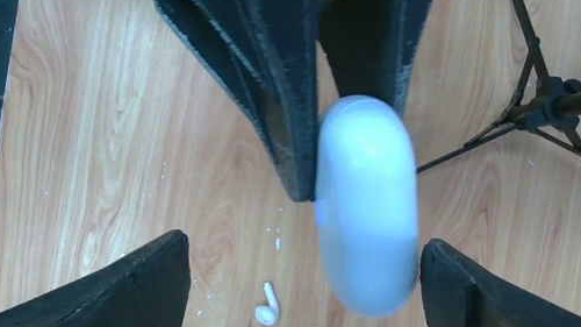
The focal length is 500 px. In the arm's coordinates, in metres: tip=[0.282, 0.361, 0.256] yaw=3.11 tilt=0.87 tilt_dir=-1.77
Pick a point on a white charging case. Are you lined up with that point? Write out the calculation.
White charging case: at (364, 171)
Spot straight below the gripper: (258, 203)
Gap right in the image: about 0.013 m
Gap up in the image: about 0.021 m
Image right, in the arm's axes = (cos(yaw), sin(yaw)) = (cos(3.11), sin(3.11)) = (-1.000, 0.032)
Image up, in the arm's axes = (-sin(yaw), cos(yaw)) = (-0.032, -1.000)
Move = gap right * image right + gap up * image up = 0.013 * (-1.000, 0.032) + 0.021 * (-0.032, -1.000) = (-0.014, -0.021) m
New position = tip + move = (0.282, 0.361) + (-0.014, -0.021) = (0.268, 0.340) m
Distance to move = sqrt((-0.014)^2 + (-0.021)^2) = 0.025 m
Lined up (within 0.02 m)? 0.025 >= 0.02, so no
